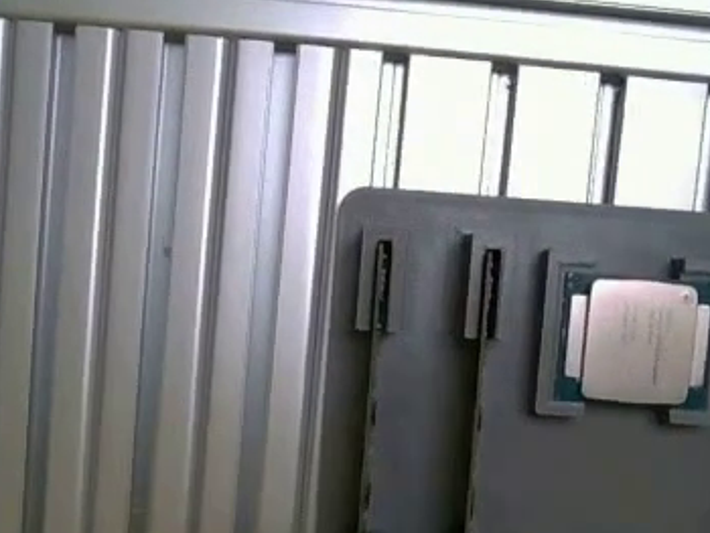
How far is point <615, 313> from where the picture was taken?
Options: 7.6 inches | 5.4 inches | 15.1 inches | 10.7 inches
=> 10.7 inches
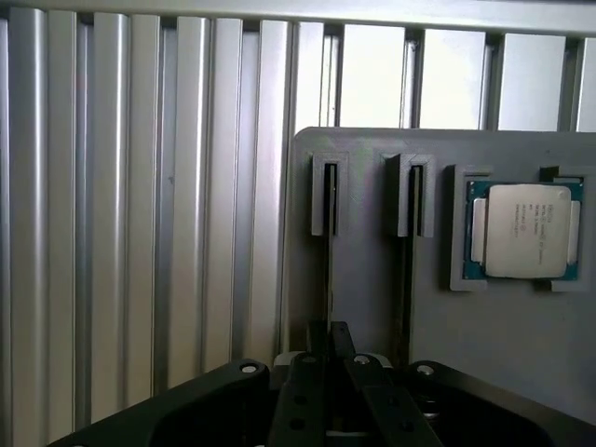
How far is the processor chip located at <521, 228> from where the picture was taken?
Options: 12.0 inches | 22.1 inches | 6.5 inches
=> 6.5 inches
